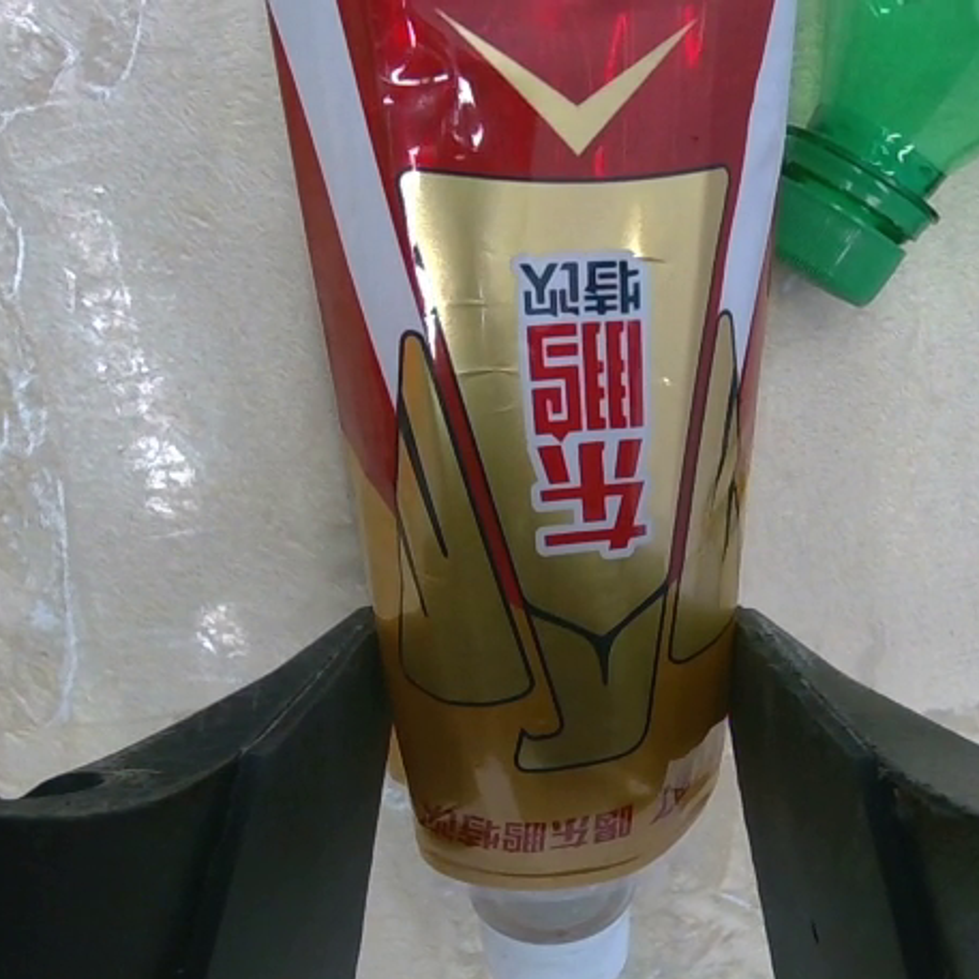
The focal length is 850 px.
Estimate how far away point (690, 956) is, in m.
0.222
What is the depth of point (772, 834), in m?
0.108
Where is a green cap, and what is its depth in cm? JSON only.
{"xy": [845, 219], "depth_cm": 14.2}
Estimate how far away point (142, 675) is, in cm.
16.8
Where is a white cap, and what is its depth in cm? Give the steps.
Position in the image: (549, 975)
Endpoints: (489, 968), (626, 955)
Size in pixels = √((626 − 489)² + (968 − 955)²) = 138 px
Physical size ≈ 2.5 cm
Depth = focal length × physical size ÷ size in pixels = 850 × 2.5 ÷ 138 = 15.4 cm
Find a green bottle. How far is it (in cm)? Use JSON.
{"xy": [930, 80], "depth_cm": 13.2}
